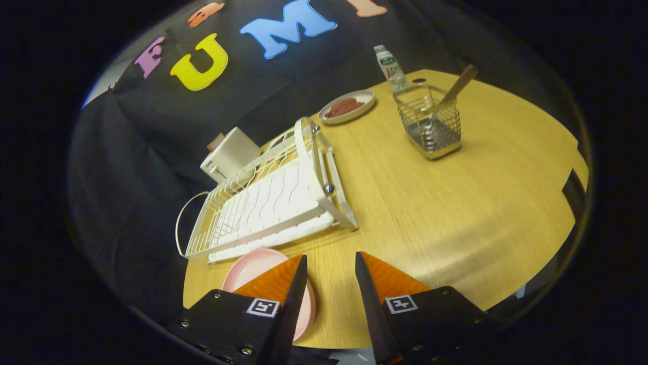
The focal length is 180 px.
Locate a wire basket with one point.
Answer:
(429, 125)

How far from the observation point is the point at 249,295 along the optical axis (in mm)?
77

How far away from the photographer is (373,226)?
0.208 metres

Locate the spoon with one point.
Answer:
[463,80]

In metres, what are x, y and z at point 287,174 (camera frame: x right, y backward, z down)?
(-0.090, -0.435, -0.023)

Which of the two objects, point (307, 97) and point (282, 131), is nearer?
point (307, 97)

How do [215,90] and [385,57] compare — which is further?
[215,90]

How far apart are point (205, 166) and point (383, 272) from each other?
1.822 ft

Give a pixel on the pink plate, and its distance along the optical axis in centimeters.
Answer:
(249, 267), 26.0 centimeters

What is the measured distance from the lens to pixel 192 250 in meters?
0.305

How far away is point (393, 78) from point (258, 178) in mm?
514

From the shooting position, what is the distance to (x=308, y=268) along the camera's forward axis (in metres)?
0.209

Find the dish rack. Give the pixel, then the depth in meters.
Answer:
[270, 201], 0.382 meters

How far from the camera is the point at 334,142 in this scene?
1.446 ft

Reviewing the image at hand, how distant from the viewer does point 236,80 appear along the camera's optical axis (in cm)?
58.4

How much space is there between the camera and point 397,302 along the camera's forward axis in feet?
0.201

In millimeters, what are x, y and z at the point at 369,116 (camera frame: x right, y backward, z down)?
(124, -450, -207)

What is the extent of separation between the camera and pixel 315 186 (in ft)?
0.546

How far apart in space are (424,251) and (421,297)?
0.104 m

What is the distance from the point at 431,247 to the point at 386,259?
50 mm

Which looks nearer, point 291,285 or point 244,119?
point 291,285
